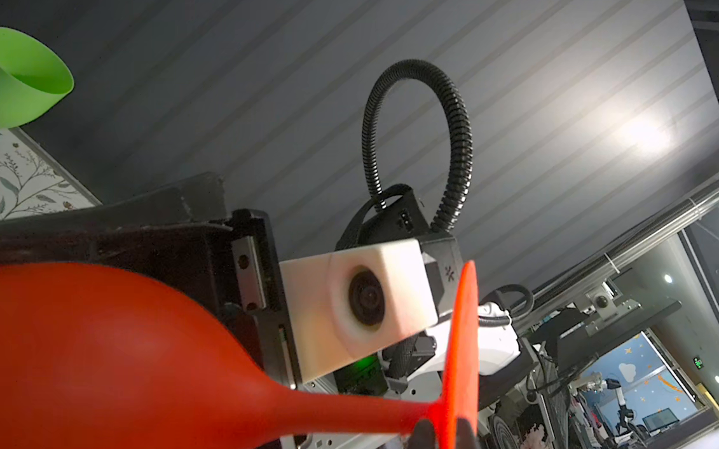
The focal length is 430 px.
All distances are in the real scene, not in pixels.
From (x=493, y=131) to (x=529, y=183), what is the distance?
4.70 inches

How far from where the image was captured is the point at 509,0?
61.6 centimetres

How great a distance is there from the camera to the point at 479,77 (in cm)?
66.8

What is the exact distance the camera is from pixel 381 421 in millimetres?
110

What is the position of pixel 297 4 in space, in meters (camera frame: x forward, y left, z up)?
(0.650, 0.088, 0.308)

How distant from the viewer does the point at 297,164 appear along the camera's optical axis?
29.77 inches

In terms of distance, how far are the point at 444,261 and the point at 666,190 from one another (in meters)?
0.798

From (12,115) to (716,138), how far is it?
1.041m

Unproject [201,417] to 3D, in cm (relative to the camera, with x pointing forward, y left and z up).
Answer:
(11.4, 3.6, -4.3)

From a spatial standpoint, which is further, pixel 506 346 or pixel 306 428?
pixel 506 346

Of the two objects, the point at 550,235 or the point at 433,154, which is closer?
the point at 433,154

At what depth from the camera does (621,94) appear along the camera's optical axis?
65.7cm

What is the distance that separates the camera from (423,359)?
327 millimetres

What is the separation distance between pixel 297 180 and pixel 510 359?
45.7 centimetres

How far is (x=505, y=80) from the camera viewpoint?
66.6 cm

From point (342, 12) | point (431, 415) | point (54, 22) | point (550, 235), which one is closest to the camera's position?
point (431, 415)

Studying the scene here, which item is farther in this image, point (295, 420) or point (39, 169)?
point (39, 169)

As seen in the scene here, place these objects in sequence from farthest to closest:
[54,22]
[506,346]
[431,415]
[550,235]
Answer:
[550,235] → [54,22] → [506,346] → [431,415]

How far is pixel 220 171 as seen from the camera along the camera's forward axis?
2.537ft

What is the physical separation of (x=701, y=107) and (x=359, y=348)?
81.5cm

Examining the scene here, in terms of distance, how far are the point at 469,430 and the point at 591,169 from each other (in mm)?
763

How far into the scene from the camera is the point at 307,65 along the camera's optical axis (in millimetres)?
685

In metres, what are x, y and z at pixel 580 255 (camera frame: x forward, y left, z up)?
(0.797, -0.444, -0.060)
